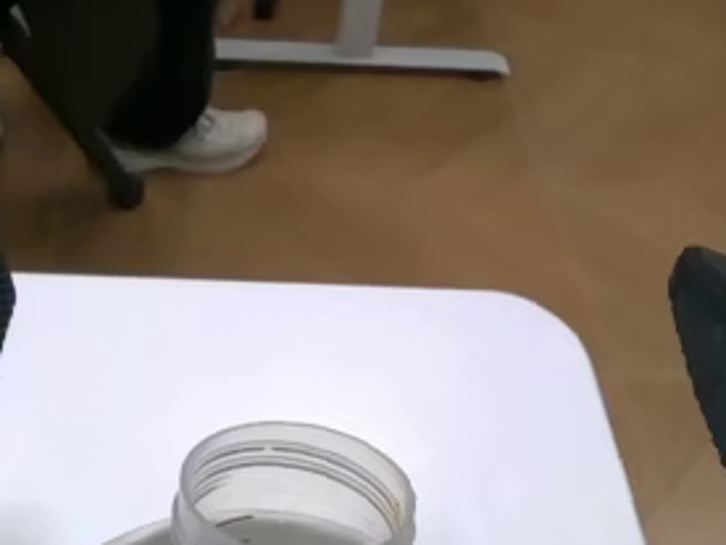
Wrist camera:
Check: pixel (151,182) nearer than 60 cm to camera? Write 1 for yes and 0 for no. 0
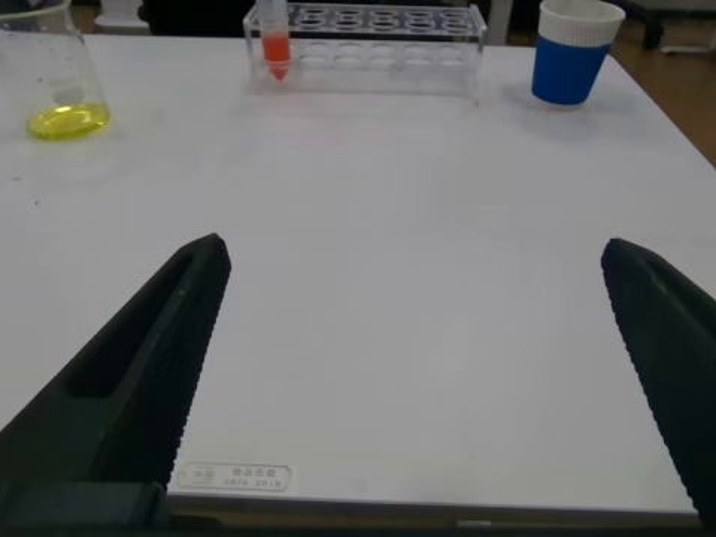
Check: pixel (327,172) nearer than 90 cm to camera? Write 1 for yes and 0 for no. 1
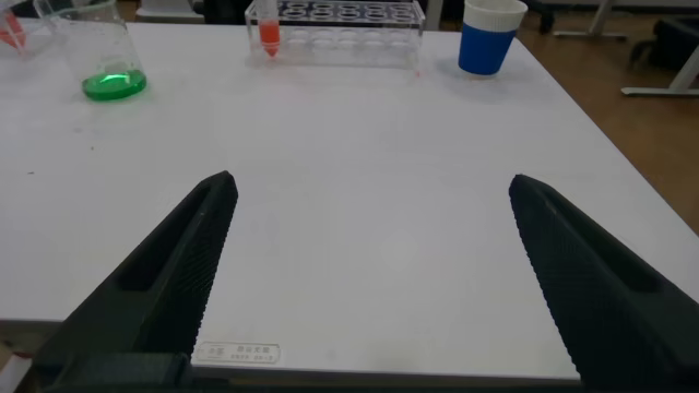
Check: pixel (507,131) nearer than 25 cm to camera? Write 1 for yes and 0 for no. 0
